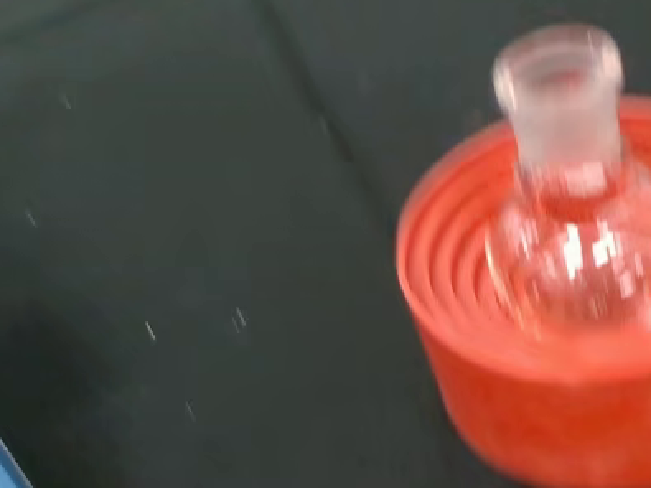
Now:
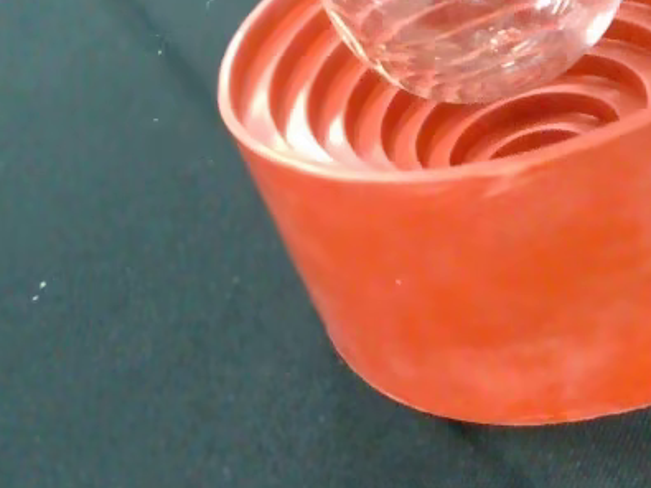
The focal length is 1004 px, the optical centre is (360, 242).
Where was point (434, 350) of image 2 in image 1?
[515, 445]
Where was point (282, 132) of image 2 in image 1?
[434, 288]
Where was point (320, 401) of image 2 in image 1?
[435, 449]
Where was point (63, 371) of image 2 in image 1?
[260, 392]
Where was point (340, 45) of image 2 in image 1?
[475, 217]
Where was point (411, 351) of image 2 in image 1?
[500, 441]
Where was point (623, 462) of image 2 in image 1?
out of view
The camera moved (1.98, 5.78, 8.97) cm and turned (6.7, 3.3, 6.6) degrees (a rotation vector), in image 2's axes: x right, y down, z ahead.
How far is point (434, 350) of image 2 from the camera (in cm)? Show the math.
Same point in image 1: (515, 445)
Lens distortion: small
Without the rotation = (515, 445) rotated by (-6.7, -3.3, -6.6) degrees = (490, 552)
Disparity in y = 552 − 350 = 202 px
Pixels from centre = 552 − 242 = 310 px
Depth = (focal length × move down − pixels from centre × move ahead) / disparity = (1004 × 5.78 − 310 × 8.97) / 202 = (5803.12 − 2780.7) / 202 = 3022.42 / 202 = 15.0 cm
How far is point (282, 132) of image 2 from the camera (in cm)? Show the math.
Same point in image 1: (434, 288)
Lens distortion: small
Without the rotation = (434, 288) rotated by (-6.7, -3.3, -6.6) degrees = (388, 401)
Disparity in y = 401 − 132 = 269 px
Pixels from centre = 401 − 242 = 159 px
Depth = (focal length × move down − pixels from centre × move ahead) / disparity = (1004 × 5.78 − 159 × 8.97) / 269 = (5803.12 − 1426.23) / 269 = 4376.89 / 269 = 16.3 cm
